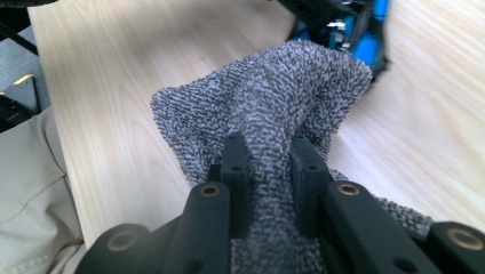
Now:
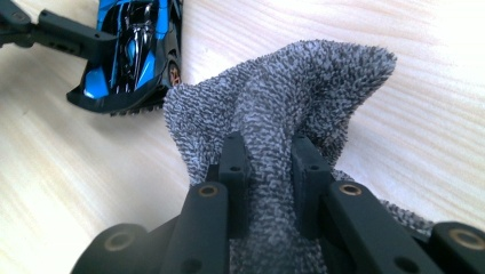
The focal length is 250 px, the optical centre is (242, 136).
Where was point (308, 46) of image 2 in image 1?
moved
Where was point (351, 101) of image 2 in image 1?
moved
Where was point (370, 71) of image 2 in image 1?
moved
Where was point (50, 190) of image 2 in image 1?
hidden
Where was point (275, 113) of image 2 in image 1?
moved
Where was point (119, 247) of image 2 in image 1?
on the gripper
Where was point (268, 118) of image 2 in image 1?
moved
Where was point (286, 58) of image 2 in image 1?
moved
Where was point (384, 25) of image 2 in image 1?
out of view
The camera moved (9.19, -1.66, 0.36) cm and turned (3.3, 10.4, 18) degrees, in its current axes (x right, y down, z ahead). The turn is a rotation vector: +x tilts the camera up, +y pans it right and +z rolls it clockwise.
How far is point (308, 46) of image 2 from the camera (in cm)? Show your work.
Match in image 1: it moved, so can't triangulate
Depth by eye ≈ 9.4 cm
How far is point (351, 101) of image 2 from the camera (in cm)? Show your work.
Match in image 1: it moved, so can't triangulate
Depth by eye ≈ 9.4 cm
